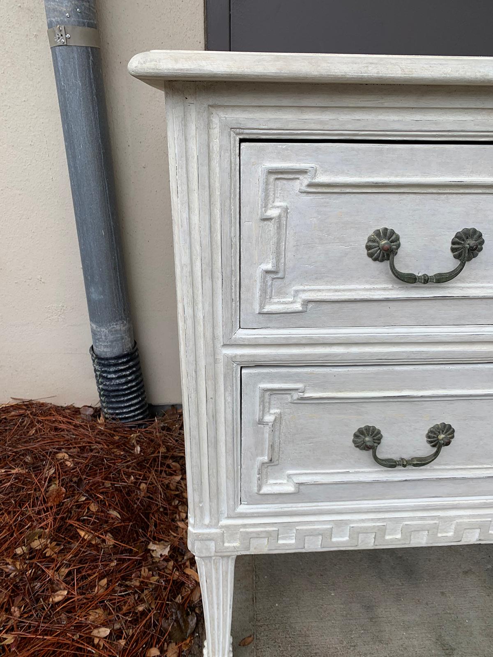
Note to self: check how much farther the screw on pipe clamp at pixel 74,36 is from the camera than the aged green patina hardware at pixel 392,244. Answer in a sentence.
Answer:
The screw on pipe clamp at pixel 74,36 is farther from the camera than the aged green patina hardware at pixel 392,244 by 15.3 inches.
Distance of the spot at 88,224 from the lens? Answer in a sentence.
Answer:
From where the picture was taken, the spot at 88,224 is about 52.0 inches away.
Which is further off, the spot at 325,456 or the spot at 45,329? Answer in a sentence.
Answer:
Seen from the camera, of the spot at 325,456 and the spot at 45,329 the further one is the spot at 45,329.
